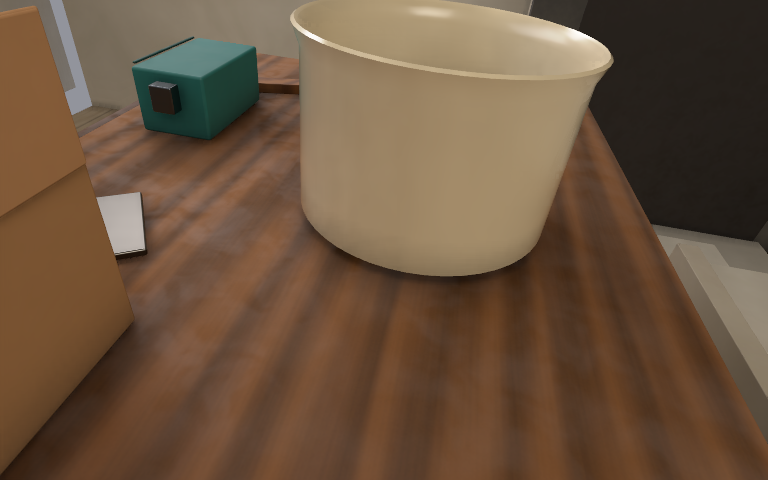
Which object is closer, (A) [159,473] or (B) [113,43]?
(A) [159,473]

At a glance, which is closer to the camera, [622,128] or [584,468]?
[584,468]

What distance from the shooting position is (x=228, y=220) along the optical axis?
0.448m

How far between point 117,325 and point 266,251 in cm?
13.5

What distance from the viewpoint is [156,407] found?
0.931 ft

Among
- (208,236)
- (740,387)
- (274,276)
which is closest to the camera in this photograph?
(274,276)

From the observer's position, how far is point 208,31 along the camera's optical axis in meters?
2.161

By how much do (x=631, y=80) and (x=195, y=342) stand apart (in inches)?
60.80

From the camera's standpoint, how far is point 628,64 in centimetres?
141.3

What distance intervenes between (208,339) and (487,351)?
20.5cm

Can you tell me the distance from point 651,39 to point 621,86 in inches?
5.81

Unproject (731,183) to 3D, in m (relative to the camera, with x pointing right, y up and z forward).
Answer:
(1.183, 0.192, 1.565)

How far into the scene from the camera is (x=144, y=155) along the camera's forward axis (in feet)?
1.756

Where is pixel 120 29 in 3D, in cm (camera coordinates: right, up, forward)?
(-128.0, 102.2, 223.2)

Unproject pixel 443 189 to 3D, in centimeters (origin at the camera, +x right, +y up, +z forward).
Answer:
(4.5, 3.8, 34.7)

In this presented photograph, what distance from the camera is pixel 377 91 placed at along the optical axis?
318 mm

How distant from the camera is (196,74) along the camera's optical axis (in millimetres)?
539

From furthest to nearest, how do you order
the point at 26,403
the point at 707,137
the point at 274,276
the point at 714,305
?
the point at 707,137 > the point at 714,305 > the point at 274,276 > the point at 26,403

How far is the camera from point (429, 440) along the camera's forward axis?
0.930ft

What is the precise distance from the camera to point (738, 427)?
0.312 m

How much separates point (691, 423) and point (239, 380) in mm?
306

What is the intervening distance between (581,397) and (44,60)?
1.219 feet

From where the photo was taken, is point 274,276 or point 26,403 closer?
point 26,403
